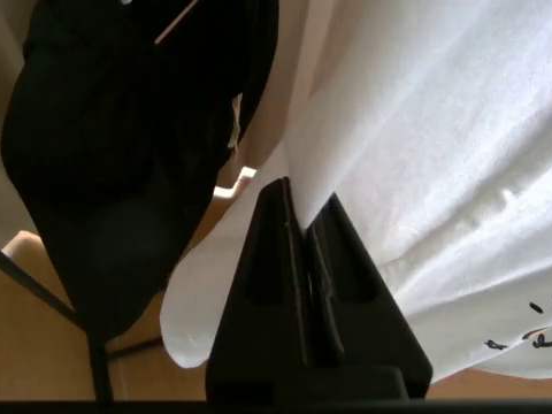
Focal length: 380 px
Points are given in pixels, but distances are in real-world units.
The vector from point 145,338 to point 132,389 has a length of 139mm.
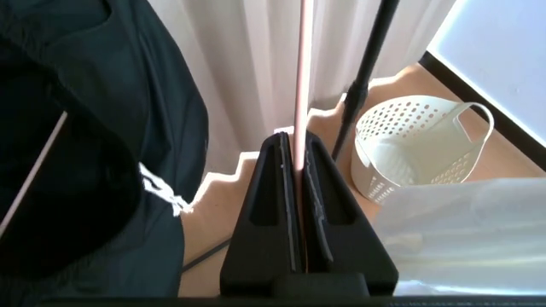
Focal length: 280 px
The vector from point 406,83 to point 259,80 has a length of 893mm.
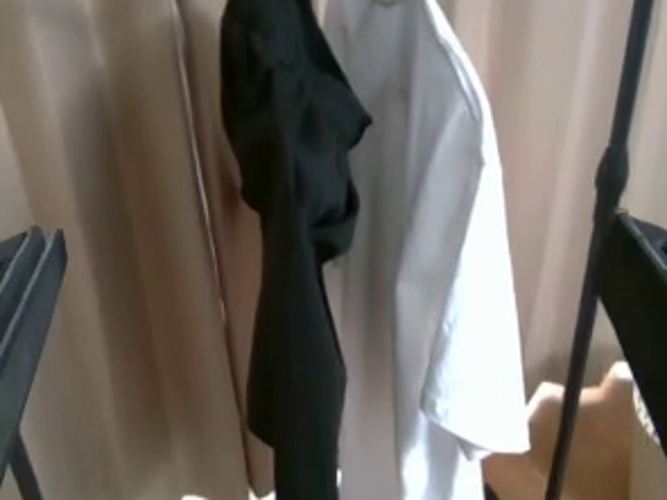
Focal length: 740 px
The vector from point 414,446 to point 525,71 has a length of 675mm.
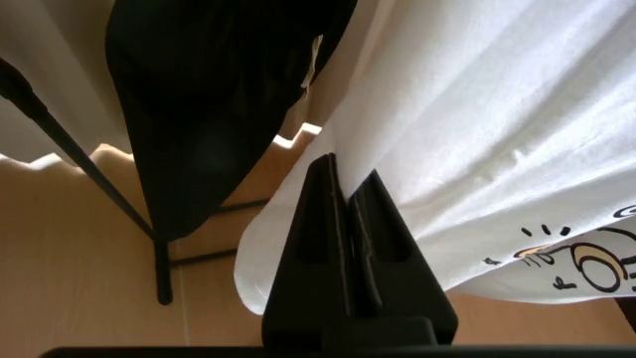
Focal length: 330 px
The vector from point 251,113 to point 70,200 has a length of 1088mm.
